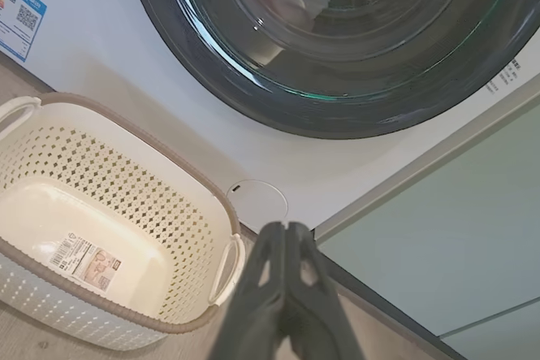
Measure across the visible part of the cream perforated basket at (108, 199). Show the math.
Real size ~ 25.2 cm
Edges: (37, 319), (147, 135)
Size in pixels = sqrt((147 - 37)**2 + (319 - 135)**2) = 214 px
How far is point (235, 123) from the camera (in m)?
0.61
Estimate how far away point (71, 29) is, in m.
0.55
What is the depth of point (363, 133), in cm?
54.3
